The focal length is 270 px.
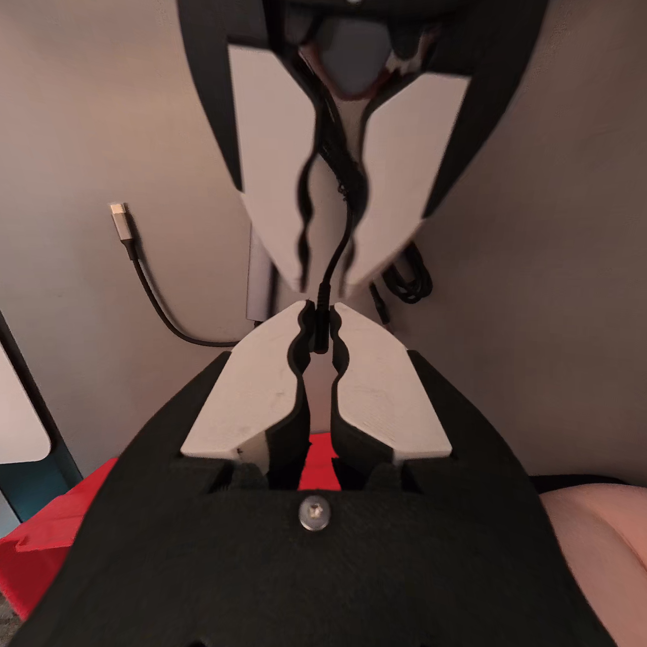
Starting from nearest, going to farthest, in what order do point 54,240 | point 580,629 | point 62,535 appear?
point 580,629 < point 62,535 < point 54,240

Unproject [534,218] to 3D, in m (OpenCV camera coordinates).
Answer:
(0.155, -0.077, 0.199)

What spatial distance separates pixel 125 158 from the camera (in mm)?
210

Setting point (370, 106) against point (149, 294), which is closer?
point (370, 106)

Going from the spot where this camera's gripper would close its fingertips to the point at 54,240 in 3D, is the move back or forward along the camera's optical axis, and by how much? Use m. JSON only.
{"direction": "forward", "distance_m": 0.090}

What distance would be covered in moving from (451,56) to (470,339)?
198 mm

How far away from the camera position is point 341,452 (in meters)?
0.075

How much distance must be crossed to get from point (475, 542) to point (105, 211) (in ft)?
0.985

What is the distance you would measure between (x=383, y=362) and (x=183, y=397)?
6.2 cm

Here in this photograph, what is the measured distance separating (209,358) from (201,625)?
0.767 feet

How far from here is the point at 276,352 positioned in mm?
94

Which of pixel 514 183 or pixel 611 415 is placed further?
pixel 611 415

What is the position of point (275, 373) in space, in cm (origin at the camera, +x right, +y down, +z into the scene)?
(-1.5, 1.6, 8.5)

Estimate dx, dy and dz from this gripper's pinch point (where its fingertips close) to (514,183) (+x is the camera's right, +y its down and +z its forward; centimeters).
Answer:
(13.7, -9.1, 5.0)

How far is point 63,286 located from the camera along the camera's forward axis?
0.804 feet

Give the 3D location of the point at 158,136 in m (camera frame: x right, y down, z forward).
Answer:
(-0.124, -0.140, 0.204)

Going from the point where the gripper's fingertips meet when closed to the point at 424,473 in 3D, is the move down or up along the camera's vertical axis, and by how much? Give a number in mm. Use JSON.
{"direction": "down", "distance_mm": 42}

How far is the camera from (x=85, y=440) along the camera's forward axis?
11.59 inches

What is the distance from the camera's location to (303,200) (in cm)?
10.9

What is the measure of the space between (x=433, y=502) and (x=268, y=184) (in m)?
0.108

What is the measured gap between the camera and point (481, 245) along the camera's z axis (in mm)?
207

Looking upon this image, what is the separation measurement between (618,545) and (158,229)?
0.417 m

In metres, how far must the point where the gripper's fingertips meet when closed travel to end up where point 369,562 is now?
0.111

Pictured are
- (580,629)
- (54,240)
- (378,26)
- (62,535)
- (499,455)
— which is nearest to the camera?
(580,629)

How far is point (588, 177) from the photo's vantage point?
0.189m

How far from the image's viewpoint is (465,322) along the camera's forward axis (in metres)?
0.225

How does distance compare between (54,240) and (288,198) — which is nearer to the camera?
(288,198)
